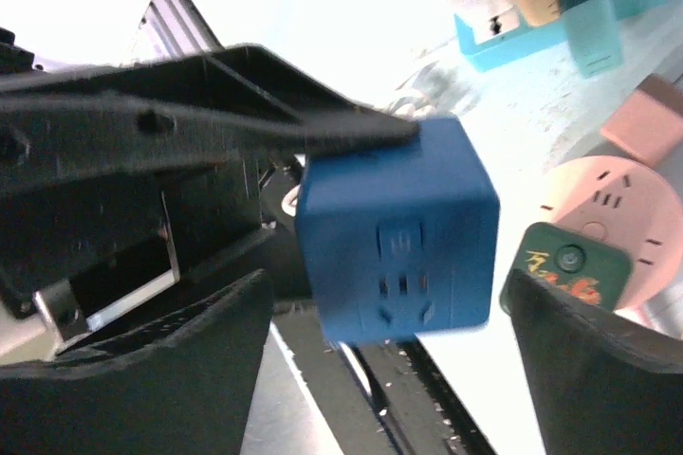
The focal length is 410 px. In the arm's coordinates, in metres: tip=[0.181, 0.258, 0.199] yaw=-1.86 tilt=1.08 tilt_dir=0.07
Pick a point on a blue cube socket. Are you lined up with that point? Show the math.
Blue cube socket: pixel (397, 209)
Going straight down, the gripper lands at: (389, 277)
Offset right in the picture ≈ 0.023 m
Offset up in the picture ≈ 0.020 m
Picture right, in the arm's axes = (cos(yaw), sin(yaw)) = (cos(-1.86), sin(-1.86)) = (-0.285, -0.958)
Picture up, in the arm's axes = (-sin(yaw), cos(yaw)) = (0.958, -0.285)
Move = offset right × picture right + offset up × picture up = 0.023 × (-0.285, -0.958) + 0.020 × (0.958, -0.285) = (0.013, -0.028) m
Goal = tip + move = (0.181, 0.258) + (0.013, -0.028) = (0.194, 0.230) m
Length of the move = √(0.013² + (-0.028)²) = 0.031 m
Lined up (within 0.02 m)? 0.031 ≥ 0.02, so no
